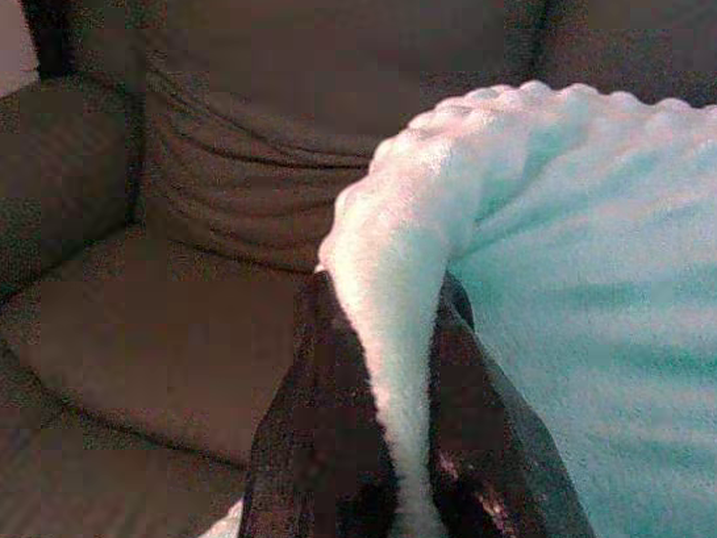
Along the viewing axis, the surface at x=65, y=59 lies beyond the surface at x=633, y=320 by 70.5 centimeters.
Depth-wise, of the surface at x=244, y=222 and the surface at x=697, y=113, the nearer is the surface at x=697, y=113.
Of the surface at x=641, y=33 and the surface at x=105, y=455, the more distant from the viewpoint is the surface at x=641, y=33.
The surface at x=428, y=17 appears at a camera distance of 60.2 centimeters.
